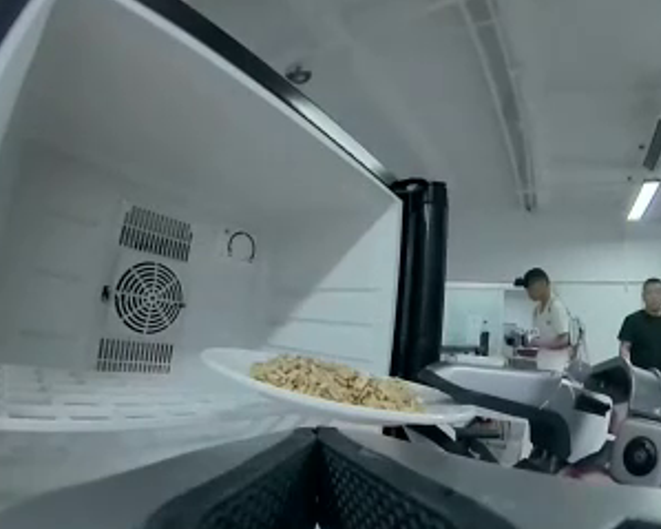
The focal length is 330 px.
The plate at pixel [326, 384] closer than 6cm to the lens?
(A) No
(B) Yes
(A)
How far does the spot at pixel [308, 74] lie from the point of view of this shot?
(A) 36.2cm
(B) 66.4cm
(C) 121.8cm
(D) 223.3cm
(D)
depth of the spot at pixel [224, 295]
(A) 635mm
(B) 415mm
(B)
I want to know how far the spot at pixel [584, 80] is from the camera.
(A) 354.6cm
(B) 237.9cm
(B)
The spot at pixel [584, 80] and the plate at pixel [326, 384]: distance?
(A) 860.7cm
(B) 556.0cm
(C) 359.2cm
(C)
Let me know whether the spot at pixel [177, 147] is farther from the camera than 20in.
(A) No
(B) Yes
(A)
